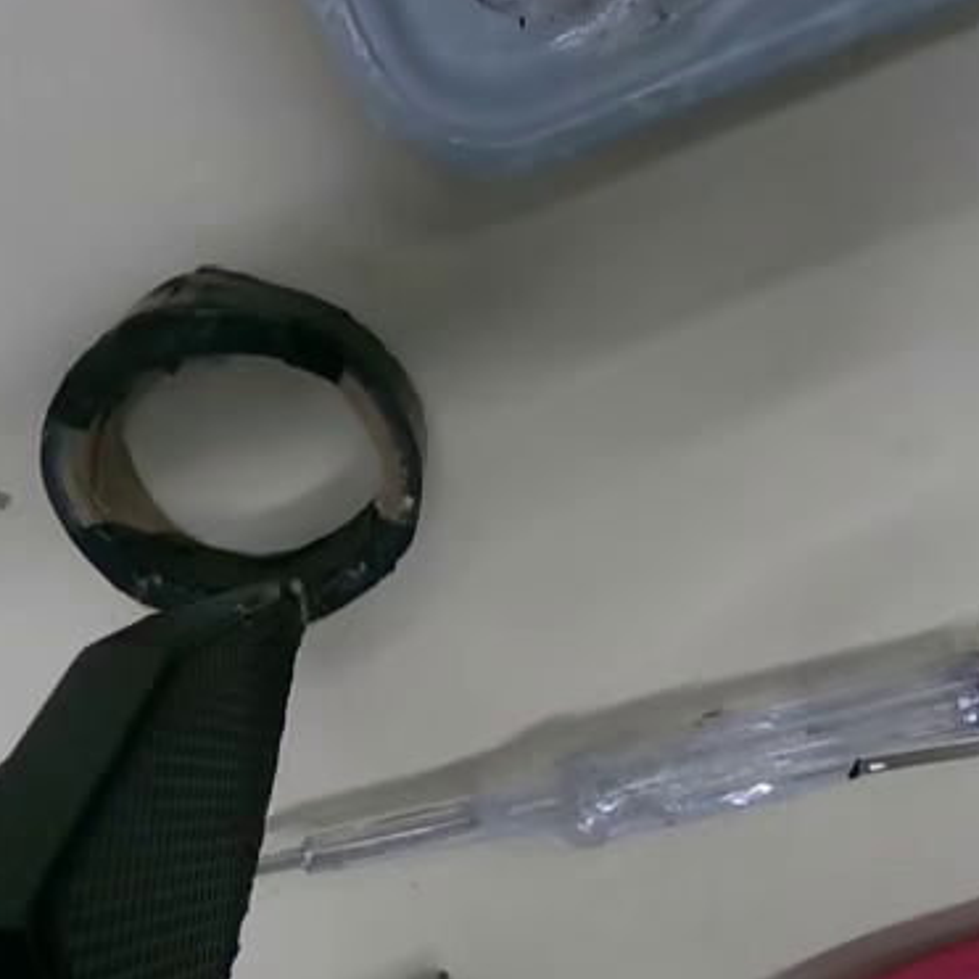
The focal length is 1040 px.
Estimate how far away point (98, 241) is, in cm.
13.0
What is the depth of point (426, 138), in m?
0.113
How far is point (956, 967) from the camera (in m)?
0.186
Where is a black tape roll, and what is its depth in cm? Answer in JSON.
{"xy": [209, 310], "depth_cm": 11.6}
